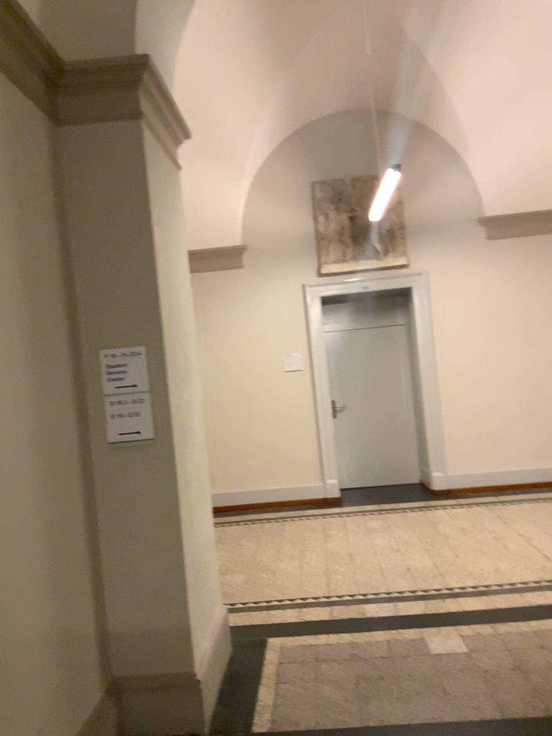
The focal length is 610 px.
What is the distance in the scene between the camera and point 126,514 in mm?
2750

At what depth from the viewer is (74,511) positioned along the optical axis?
2.52m

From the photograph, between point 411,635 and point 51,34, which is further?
point 411,635

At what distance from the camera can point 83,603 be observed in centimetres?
252

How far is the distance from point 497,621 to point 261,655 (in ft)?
4.48

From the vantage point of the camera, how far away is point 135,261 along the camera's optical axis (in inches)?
109

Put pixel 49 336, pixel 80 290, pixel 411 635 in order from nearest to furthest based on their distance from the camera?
1. pixel 49 336
2. pixel 80 290
3. pixel 411 635

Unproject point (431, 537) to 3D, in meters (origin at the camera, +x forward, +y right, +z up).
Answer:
(4.97, 1.28, -1.45)

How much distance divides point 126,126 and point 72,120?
9.4 inches

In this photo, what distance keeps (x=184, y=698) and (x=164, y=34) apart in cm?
299

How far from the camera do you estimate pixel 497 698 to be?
2.73 meters

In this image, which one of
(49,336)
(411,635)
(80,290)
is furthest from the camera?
(411,635)

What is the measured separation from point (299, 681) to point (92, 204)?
2.49 meters

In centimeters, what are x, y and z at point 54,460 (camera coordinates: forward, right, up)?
(238, -86, -39)

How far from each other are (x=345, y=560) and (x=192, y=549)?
201 centimetres

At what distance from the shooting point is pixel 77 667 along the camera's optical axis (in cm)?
243

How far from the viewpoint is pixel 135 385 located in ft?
9.04

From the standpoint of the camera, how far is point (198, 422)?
10.8 feet

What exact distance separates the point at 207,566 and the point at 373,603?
1.43 m

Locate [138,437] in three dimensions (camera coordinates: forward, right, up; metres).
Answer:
(2.75, -0.62, -0.35)

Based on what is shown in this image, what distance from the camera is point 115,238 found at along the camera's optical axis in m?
2.78

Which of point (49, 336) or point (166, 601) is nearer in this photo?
point (49, 336)
